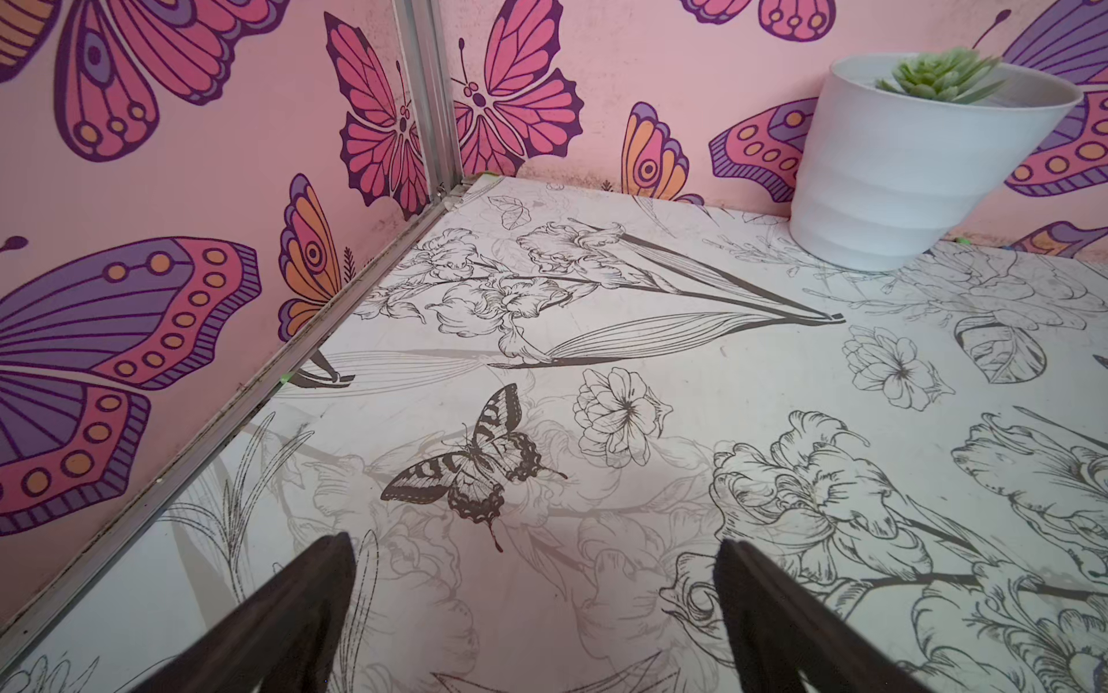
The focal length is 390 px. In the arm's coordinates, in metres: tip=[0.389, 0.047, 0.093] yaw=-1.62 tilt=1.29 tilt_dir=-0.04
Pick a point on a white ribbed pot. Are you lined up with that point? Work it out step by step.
White ribbed pot: at (902, 162)
Spot straight below the gripper: (538, 647)
Gap right in the picture ≈ 0.231 m
Gap up in the picture ≈ 0.216 m
Picture right, in the arm's axes = (cos(yaw), sin(yaw)) = (cos(-1.62), sin(-1.62)) = (-0.049, -0.999)
Picture up, in the arm's axes = (-sin(yaw), cos(yaw)) = (0.999, -0.049)
Move = gap right × picture right + gap up × picture up = 0.231 × (-0.049, -0.999) + 0.216 × (0.999, -0.049) = (0.204, -0.241) m
New position = tip + move = (0.389, 0.047) + (0.204, -0.241) = (0.593, -0.194) m
Length of the move = √(0.204² + (-0.241)²) = 0.316 m
Lined up (within 0.02 m)? 0.316 ≥ 0.02, so no
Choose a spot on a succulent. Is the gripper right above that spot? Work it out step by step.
Succulent: at (940, 78)
Spot straight below the gripper: (538, 647)
Gap right in the picture ≈ 0.259 m
Gap up in the picture ≈ 0.253 m
Picture right, in the arm's axes = (cos(yaw), sin(yaw)) = (cos(-1.62), sin(-1.62)) = (-0.049, -0.999)
Picture up, in the arm's axes = (-sin(yaw), cos(yaw)) = (0.999, -0.049)
Move = gap right × picture right + gap up × picture up = 0.259 × (-0.049, -0.999) + 0.253 × (0.999, -0.049) = (0.240, -0.271) m
New position = tip + move = (0.389, 0.047) + (0.240, -0.271) = (0.629, -0.224) m
Length of the move = √(0.240² + (-0.271)²) = 0.362 m
Lined up (within 0.02 m)? 0.362 ≥ 0.02, so no
